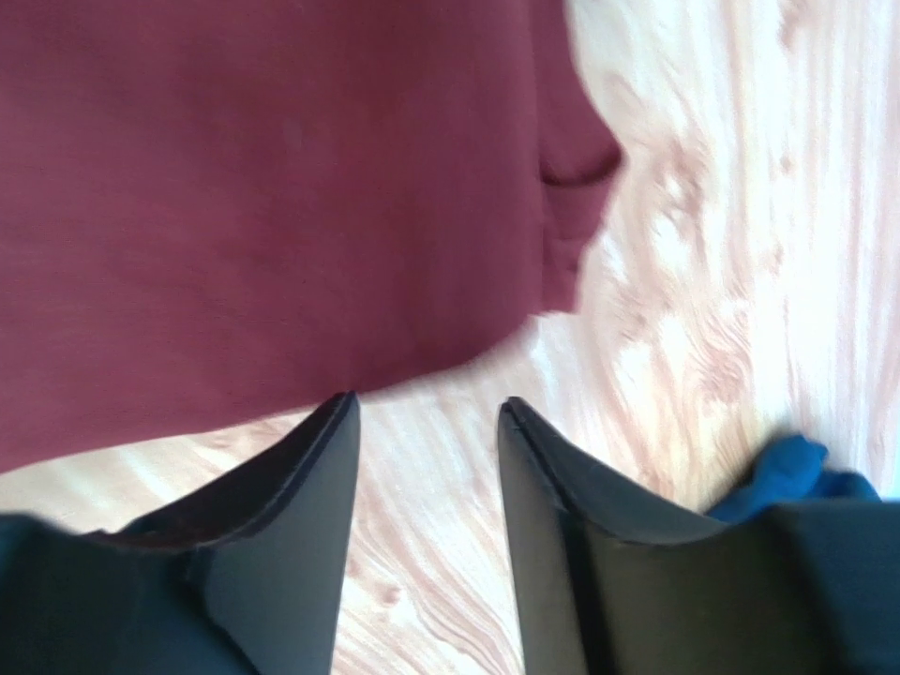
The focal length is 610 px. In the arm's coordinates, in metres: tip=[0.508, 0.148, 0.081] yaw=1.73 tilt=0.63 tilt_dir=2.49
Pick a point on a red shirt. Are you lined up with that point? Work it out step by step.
Red shirt: at (162, 210)
Spot straight below the gripper: (356, 331)
Error right in the image ≈ -0.048 m
Error up in the image ≈ 0.044 m
Image right, in the arm's axes = (cos(yaw), sin(yaw)) = (cos(1.73), sin(1.73)) = (-0.159, 0.987)
Image up, in the arm's axes = (-sin(yaw), cos(yaw)) = (-0.987, -0.159)
Move = error right × image right + error up × image up = -0.048 × (-0.159, 0.987) + 0.044 × (-0.987, -0.159) = (-0.036, -0.054) m
Target = tip + move = (0.508, 0.148) + (-0.036, -0.054) = (0.472, 0.094) m
Length of the move = √((-0.036)² + (-0.054)²) = 0.065 m
Lined up (within 0.02 m)? 0.065 ≥ 0.02, so no
